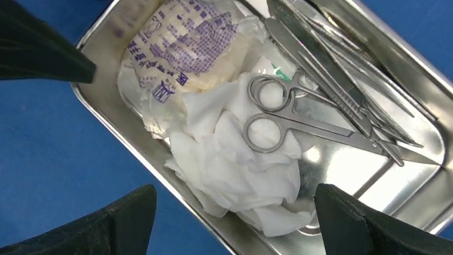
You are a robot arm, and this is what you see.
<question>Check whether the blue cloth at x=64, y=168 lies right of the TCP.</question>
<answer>No.</answer>
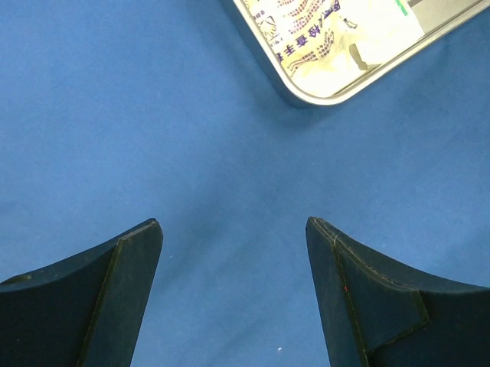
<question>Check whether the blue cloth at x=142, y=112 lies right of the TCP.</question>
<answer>No.</answer>
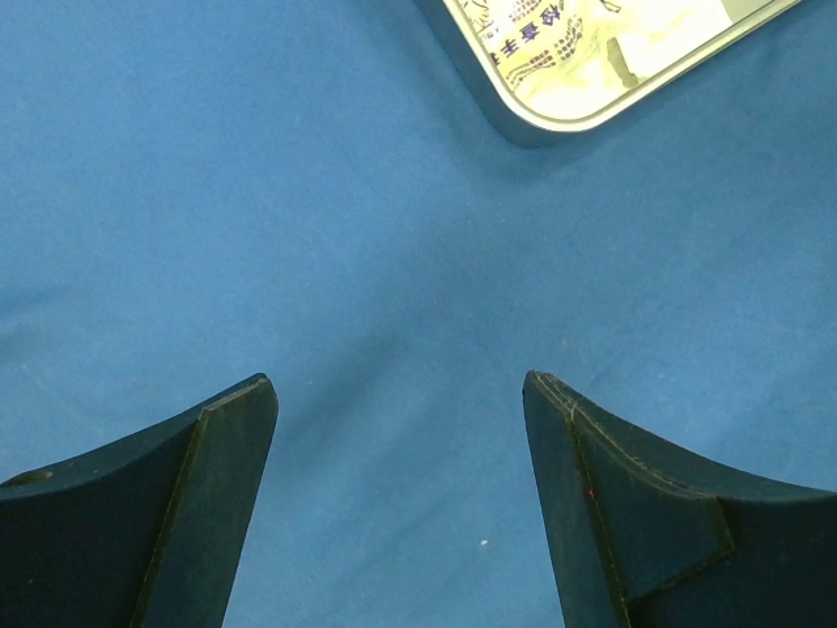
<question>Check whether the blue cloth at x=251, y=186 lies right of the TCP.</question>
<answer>No.</answer>
